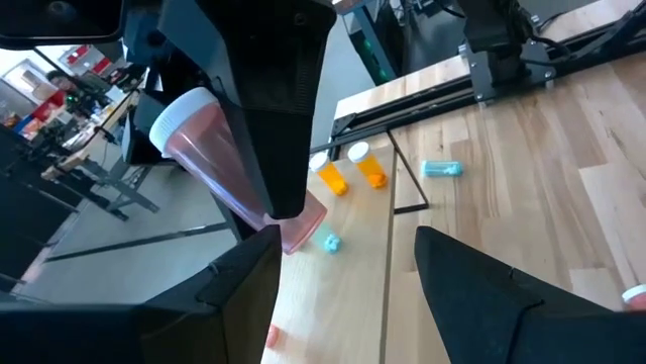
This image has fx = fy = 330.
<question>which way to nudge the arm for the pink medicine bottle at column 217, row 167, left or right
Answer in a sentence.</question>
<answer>The side of the gripper that the pink medicine bottle at column 217, row 167 is on is the left.</answer>
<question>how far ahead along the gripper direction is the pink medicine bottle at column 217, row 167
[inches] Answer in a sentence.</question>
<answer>Only counting the approach direction, the pink medicine bottle at column 217, row 167 is forward of the fingertip plane by 0.5 inches.</answer>
